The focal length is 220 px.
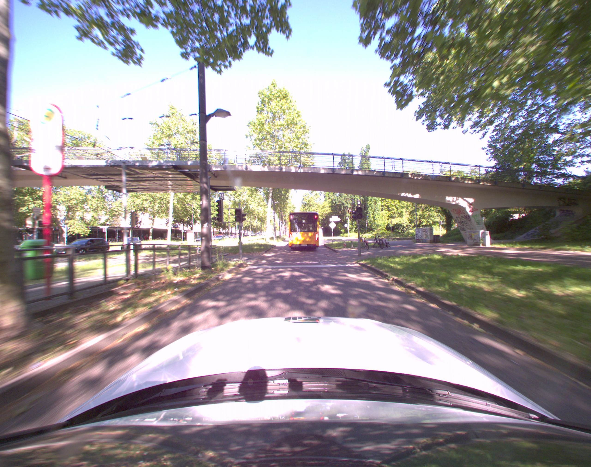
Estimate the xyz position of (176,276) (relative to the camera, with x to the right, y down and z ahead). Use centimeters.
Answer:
(-347, 125, 661)

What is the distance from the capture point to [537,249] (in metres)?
11.1

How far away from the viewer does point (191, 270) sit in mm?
8053

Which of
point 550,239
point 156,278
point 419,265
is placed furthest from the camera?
point 550,239

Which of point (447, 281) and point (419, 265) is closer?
point (447, 281)

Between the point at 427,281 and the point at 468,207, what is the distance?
1426 cm

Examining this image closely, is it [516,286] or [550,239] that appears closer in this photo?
[516,286]

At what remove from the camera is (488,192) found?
16210 mm

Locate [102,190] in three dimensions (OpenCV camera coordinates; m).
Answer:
(-35.46, -7.76, 41.74)

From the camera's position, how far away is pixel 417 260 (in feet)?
31.1

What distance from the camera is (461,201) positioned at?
16.0 meters

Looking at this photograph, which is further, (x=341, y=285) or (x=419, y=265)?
(x=419, y=265)

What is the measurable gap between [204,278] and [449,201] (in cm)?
1703

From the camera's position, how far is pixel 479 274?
6.18m

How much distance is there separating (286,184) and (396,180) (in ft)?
24.8

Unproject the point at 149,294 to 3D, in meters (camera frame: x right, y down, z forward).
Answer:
(-3.29, 1.35, 5.12)

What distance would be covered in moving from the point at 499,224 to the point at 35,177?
116ft

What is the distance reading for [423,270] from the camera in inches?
281

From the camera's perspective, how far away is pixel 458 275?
6.21 m

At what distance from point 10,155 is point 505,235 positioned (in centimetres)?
2760

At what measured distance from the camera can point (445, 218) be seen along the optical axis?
108ft

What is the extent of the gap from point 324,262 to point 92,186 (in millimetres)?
16827

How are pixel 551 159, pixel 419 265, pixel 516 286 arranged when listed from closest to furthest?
pixel 516 286 → pixel 419 265 → pixel 551 159
